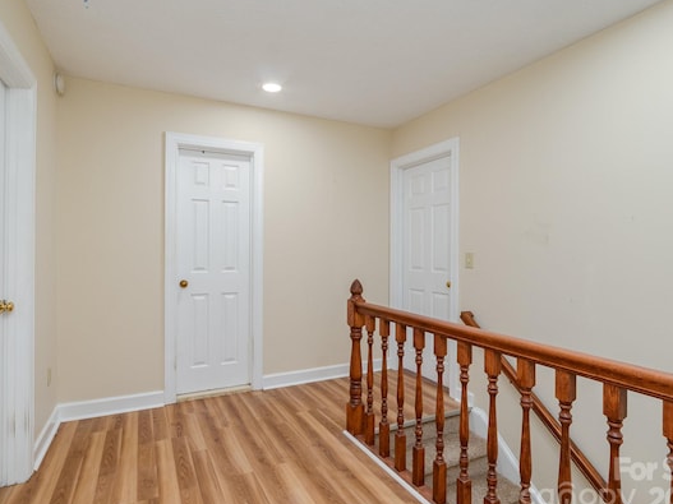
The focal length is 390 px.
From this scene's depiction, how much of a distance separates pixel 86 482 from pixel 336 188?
2827 millimetres

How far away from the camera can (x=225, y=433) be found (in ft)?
8.29

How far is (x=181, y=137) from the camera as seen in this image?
3.09 metres

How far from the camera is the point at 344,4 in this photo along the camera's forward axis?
2016 millimetres

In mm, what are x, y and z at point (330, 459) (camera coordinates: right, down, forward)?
(-38, 1200, 2216)

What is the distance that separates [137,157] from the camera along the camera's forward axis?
2.97 metres

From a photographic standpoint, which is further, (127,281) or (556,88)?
(127,281)

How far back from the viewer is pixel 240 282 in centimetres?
336

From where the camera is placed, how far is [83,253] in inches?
110

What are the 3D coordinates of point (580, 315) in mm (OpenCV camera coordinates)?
(1454, 382, 2313)

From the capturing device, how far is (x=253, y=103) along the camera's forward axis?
3.29m

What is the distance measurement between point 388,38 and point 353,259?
6.55 ft

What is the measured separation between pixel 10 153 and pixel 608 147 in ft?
10.5

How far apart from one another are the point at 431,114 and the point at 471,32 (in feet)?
4.11

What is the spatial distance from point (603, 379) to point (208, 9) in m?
2.38

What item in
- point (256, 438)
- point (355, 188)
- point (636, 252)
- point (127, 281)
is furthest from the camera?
point (355, 188)

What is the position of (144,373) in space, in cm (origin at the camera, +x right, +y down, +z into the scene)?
(-147, 93, 296)

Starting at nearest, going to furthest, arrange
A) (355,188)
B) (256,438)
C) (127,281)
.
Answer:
(256,438) < (127,281) < (355,188)

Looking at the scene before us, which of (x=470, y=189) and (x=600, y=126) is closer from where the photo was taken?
(x=600, y=126)

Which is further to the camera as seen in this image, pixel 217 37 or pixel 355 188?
pixel 355 188

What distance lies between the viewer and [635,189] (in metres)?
2.07

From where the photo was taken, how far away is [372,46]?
2405 mm

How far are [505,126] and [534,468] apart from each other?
2377 millimetres
